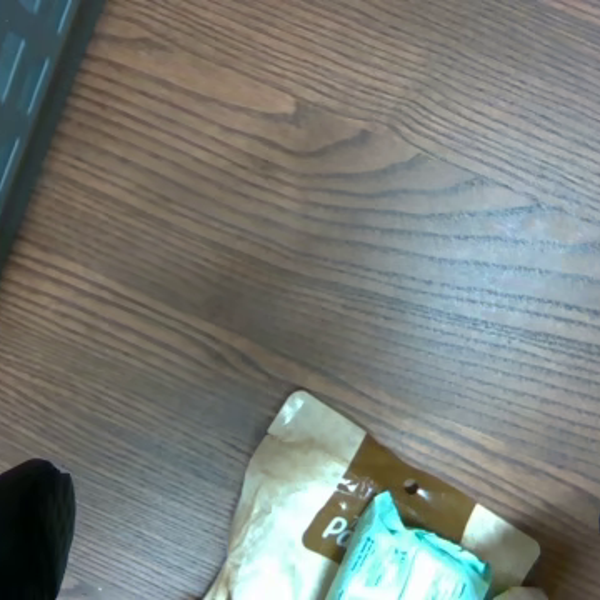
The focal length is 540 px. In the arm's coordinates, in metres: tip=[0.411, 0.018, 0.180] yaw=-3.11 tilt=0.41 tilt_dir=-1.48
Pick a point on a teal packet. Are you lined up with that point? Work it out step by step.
Teal packet: at (405, 565)
Where the gripper would land: (333, 351)
Gap right in the picture ≈ 0.035 m
Gap up in the picture ≈ -0.095 m
Picture right, in the arm's axes = (cos(yaw), sin(yaw)) = (cos(-3.11), sin(-3.11)) = (-1.000, -0.032)
Picture up, in the arm's axes = (-sin(yaw), cos(yaw)) = (0.032, -1.000)
Move = gap right × picture right + gap up × picture up = 0.035 × (-1.000, -0.032) + (-0.095) × (0.032, -1.000) = (-0.038, 0.094) m
Goal = tip + move = (0.411, 0.018) + (-0.038, 0.094) = (0.373, 0.112) m
Length of the move = √((-0.038)² + 0.094²) = 0.101 m
Lined up (within 0.02 m)? 0.101 ≥ 0.02, so no
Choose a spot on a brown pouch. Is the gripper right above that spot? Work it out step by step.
Brown pouch: at (324, 467)
Where the gripper would land: (333, 351)
Gap right in the picture ≈ -0.004 m
Gap up in the picture ≈ -0.055 m
Picture right, in the arm's axes = (cos(yaw), sin(yaw)) = (cos(-3.11), sin(-3.11)) = (-1.000, -0.032)
Picture up, in the arm's axes = (-sin(yaw), cos(yaw)) = (0.032, -1.000)
Move = gap right × picture right + gap up × picture up = -0.004 × (-1.000, -0.032) + (-0.055) × (0.032, -1.000) = (0.002, 0.055) m
Goal = tip + move = (0.411, 0.018) + (0.002, 0.055) = (0.413, 0.073) m
Length of the move = √(0.002² + 0.055²) = 0.055 m
Lined up (within 0.02 m)? 0.055 ≥ 0.02, so no
